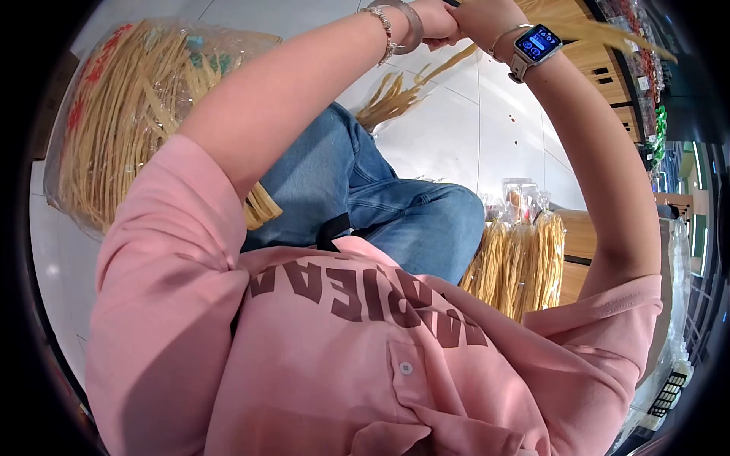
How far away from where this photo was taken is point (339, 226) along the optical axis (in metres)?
0.42

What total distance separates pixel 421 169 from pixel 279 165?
1.676 ft

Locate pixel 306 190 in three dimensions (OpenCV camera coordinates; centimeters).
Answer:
(-12.1, -5.9, 36.9)

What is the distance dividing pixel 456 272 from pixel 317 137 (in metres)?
0.38

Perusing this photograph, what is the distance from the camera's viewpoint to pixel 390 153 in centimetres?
71.0

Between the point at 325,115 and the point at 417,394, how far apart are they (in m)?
0.43

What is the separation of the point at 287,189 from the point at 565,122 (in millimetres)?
373

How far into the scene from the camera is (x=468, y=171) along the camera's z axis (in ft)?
2.75

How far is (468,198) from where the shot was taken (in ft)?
1.70

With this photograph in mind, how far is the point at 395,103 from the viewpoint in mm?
434

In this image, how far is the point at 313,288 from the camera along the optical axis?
0.551ft

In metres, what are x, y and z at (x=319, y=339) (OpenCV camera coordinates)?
(-0.040, 0.075, 0.139)

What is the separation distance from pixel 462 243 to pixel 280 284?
41.0cm

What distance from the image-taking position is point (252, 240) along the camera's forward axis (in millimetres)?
345

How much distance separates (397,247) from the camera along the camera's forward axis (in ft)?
1.51

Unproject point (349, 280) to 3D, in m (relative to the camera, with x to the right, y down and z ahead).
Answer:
(-0.029, 0.052, 0.219)

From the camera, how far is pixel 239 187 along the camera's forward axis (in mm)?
137

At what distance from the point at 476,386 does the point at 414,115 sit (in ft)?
2.51
